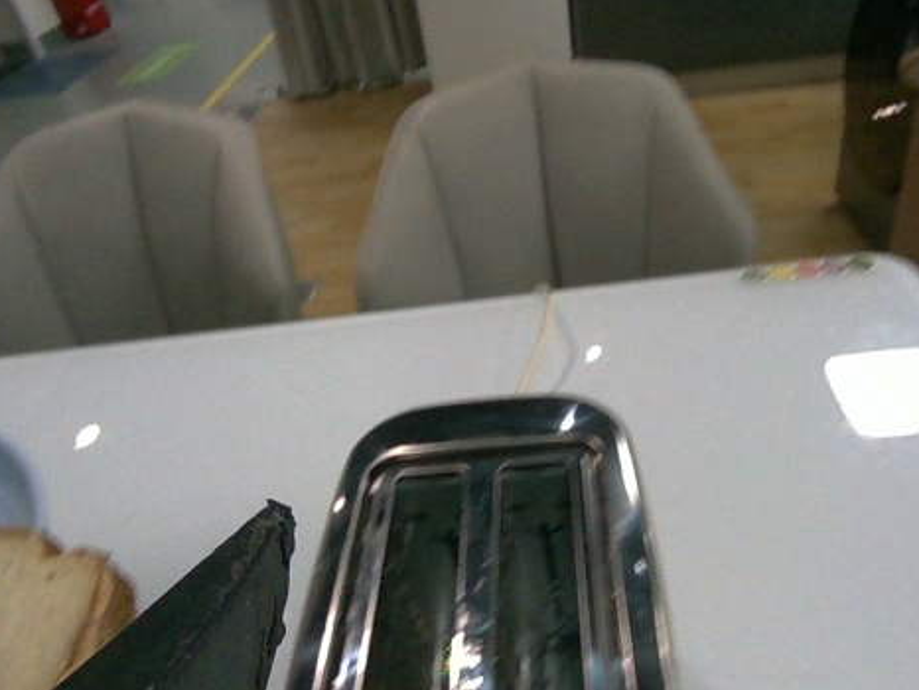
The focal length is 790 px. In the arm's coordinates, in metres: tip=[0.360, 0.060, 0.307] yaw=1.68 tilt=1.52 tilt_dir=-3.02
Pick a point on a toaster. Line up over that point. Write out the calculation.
Toaster: at (486, 606)
Where the gripper would land: below the image
Offset right in the image ≈ -0.049 m
Offset up in the image ≈ 0.144 m
Image right, in the arm's axes = (cos(yaw), sin(yaw)) = (cos(1.68), sin(1.68)) = (-0.109, 0.994)
Image up, in the arm's axes = (-sin(yaw), cos(yaw)) = (-0.994, -0.109)
Move = offset right × image right + offset up × image up = -0.049 × (-0.109, 0.994) + 0.144 × (-0.994, -0.109) = (-0.138, -0.064) m
Goal = tip + move = (0.360, 0.060) + (-0.138, -0.064) = (0.222, -0.004) m
Length of the move = √((-0.138)² + (-0.064)²) = 0.152 m
Already lined up (within 0.02 m)? 0.152 ≥ 0.02, so no
